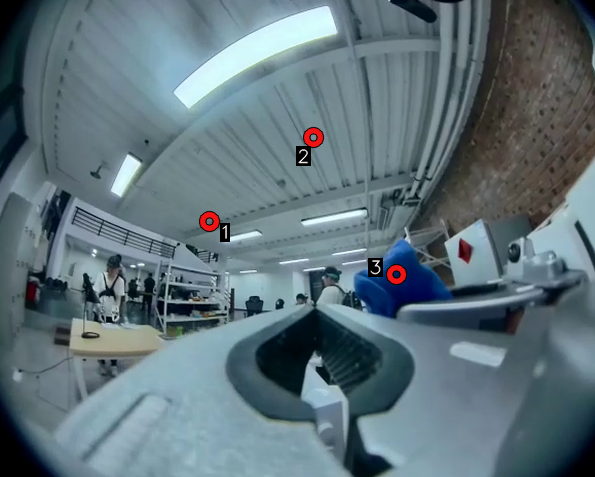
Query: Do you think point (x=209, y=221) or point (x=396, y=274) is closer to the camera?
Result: Point (x=396, y=274)
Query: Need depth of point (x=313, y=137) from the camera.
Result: 1.51 m
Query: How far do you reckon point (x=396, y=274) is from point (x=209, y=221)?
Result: 3.89 m
